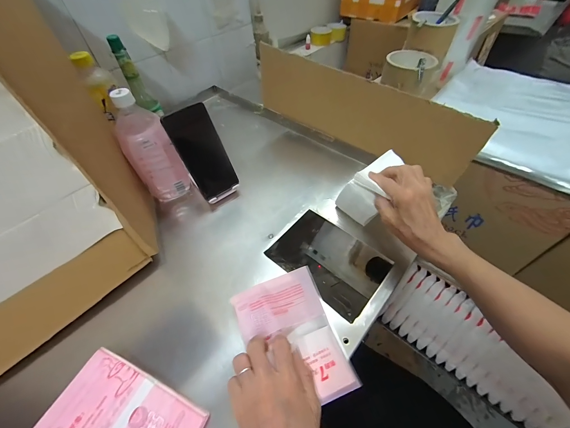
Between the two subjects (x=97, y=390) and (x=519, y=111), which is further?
(x=519, y=111)

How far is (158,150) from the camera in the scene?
0.420 metres

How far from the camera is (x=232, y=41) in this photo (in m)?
0.725

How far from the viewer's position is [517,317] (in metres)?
0.282

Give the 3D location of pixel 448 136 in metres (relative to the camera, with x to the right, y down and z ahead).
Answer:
(0.260, -0.123, 0.391)

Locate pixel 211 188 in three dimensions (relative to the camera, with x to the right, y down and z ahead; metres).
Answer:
(-0.140, -0.050, 0.470)

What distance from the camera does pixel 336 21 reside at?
1110 mm

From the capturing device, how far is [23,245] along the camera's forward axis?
0.393 meters

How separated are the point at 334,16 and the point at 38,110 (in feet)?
4.118

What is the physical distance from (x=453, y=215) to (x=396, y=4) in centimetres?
85.0

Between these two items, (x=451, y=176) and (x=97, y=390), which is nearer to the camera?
(x=97, y=390)

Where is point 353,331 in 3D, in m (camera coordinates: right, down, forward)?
(0.093, 0.158, 0.332)

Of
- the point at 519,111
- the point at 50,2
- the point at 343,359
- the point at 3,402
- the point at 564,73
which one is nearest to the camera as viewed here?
the point at 343,359

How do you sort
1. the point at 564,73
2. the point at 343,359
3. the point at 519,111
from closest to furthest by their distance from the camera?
the point at 343,359, the point at 519,111, the point at 564,73

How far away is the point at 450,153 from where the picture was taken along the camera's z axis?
0.402m

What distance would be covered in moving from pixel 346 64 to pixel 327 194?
95.8 centimetres

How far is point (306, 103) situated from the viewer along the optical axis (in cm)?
55.5

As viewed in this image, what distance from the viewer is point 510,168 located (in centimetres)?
43.8

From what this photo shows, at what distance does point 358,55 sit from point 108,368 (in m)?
1.320

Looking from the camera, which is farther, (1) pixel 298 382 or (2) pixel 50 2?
(2) pixel 50 2

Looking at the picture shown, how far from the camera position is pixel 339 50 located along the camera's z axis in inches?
42.85

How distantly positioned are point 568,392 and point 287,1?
1207 millimetres

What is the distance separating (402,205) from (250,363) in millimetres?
271
